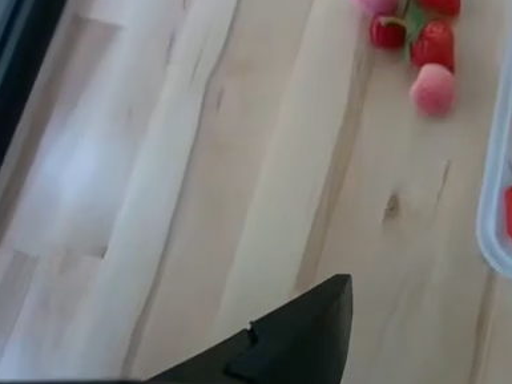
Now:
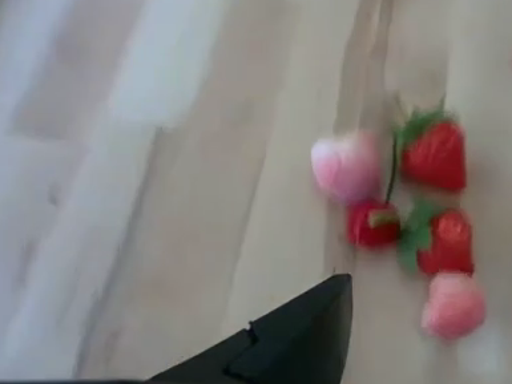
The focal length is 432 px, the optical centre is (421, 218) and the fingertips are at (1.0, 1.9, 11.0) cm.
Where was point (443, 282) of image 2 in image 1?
[427, 69]
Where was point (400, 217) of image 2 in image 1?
[404, 22]
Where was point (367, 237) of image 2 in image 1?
[380, 35]
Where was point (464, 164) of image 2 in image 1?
out of view
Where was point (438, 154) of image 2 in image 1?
out of view
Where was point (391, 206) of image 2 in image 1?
[404, 19]
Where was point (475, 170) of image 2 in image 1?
out of view
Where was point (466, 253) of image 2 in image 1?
[448, 52]
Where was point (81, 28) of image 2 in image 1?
out of view
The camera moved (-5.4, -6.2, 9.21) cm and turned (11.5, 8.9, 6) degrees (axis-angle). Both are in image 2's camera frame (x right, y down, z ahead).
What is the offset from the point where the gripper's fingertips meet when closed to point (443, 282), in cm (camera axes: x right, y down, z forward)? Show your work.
Match in image 1: (427, 69)
Lens distortion: small
Without the rotation = (427, 69) rotated by (-11.5, -8.9, -6) degrees = (350, 163)
Parallax in y = 163 - 282 = -119 px
Pixels from centre = 163 - 218 = -55 px
Depth = (focal length * move down - pixels from centre * move ahead) / parallax = (432 * (-6.2) - (-55) * 9.21) / (-119) = (-2678.4 - (-506.55)) / (-119) = -2171.85 / (-119) = 18.3 cm
Right of the camera = (x - centre x) * depth / focal length = (443 - 421) * 18.3 / 432 = 0.9 cm
Down from the camera = (y - centre y) * depth / focal length = (282 - 218) * 18.3 / 432 = 2.7 cm
Offset = (right, down, depth) - fingertips = (0.9, 2.7, 18.3) - (1.0, 1.9, 11.0) = (-0.1, 0.8, 7.3) cm
Between the fingers? no
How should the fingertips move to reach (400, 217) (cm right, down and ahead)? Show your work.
Match in image 1: (404, 22)
Lens distortion: small
Without the rotation = (404, 22) rotated by (-11.5, -8.9, -6) degrees = (324, 122)
Parallax in y = 122 - 217 = -95 px
Pixels from centre = 122 - 218 = -96 px
Depth = (focal length * move down - pixels from centre * move ahead) / parallax = (432 * (-6.2) - (-96) * 9.21) / (-95) = (-2678.4 - (-884.16)) / (-95) = -1794.24 / (-95) = 18.9 cm
Right of the camera = (x - centre x) * depth / focal length = (400 - 421) * 18.9 / 432 = -0.9 cm
Down from the camera = (y - centre y) * depth / focal length = (217 - 218) * 18.9 / 432 = 0.0 cm
Offset = (right, down, depth) - fingertips = (-0.9, 0.0, 18.9) - (1.0, 1.9, 11.0) = (-1.9, -1.9, 7.9) cm
Between the fingers? no
